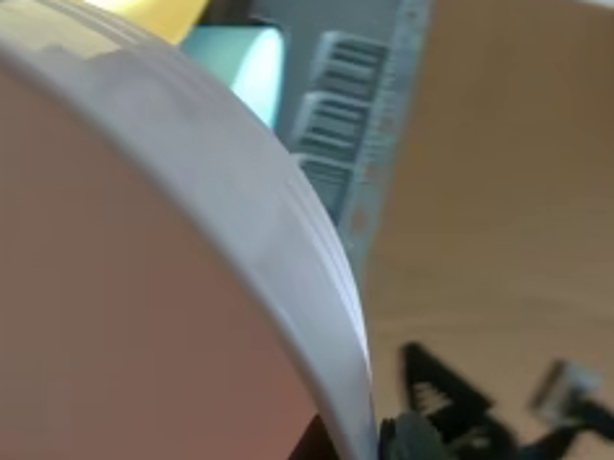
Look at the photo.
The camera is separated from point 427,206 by 1109 mm.
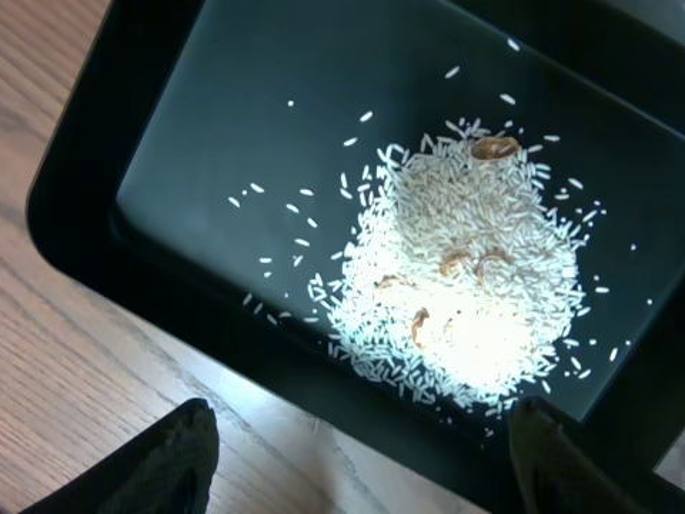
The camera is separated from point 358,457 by 235 mm.
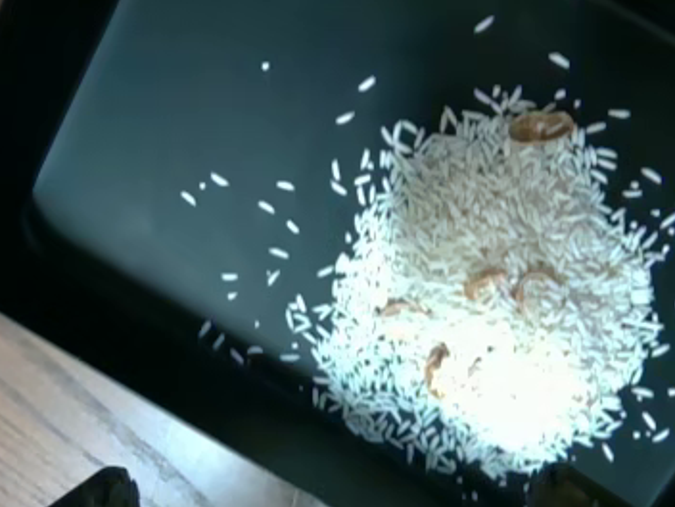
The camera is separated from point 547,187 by 204 mm.
